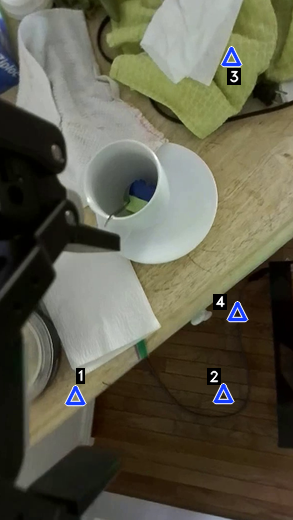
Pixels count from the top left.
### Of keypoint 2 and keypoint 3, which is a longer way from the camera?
Keypoint 2

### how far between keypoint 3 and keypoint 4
108.7 cm

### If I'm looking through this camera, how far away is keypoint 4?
142.6 cm

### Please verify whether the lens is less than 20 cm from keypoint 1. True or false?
False

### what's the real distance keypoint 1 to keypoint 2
102.1 cm

